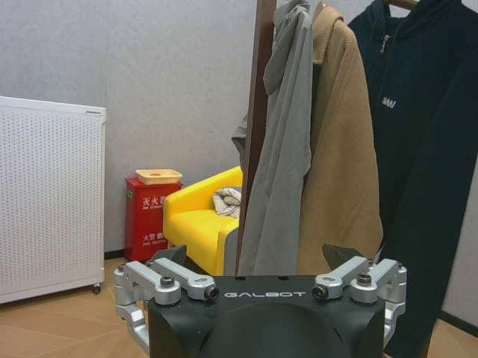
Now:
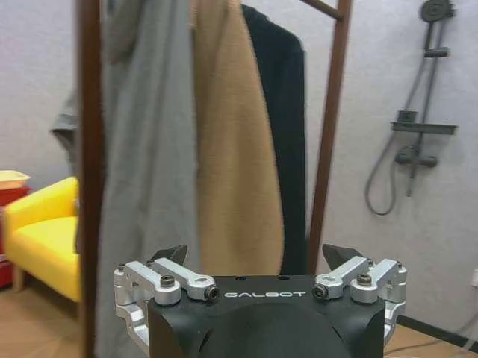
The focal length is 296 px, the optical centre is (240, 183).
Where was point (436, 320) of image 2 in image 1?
out of view
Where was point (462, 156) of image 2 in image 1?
out of view
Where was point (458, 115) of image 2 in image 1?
out of view
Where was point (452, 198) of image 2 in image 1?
out of view
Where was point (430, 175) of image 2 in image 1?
out of view
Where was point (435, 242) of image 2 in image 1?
out of view
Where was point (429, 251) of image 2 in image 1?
out of view
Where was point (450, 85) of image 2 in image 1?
out of view
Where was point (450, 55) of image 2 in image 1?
out of view
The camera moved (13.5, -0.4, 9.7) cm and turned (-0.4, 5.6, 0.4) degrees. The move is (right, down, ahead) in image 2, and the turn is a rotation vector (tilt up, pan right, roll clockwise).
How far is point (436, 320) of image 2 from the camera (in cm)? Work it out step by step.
Same point in image 1: out of view, so can't triangulate
Depth ≈ 159.5 cm
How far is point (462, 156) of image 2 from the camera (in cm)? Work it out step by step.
Same point in image 1: out of view, so can't triangulate
Depth ≈ 145.4 cm
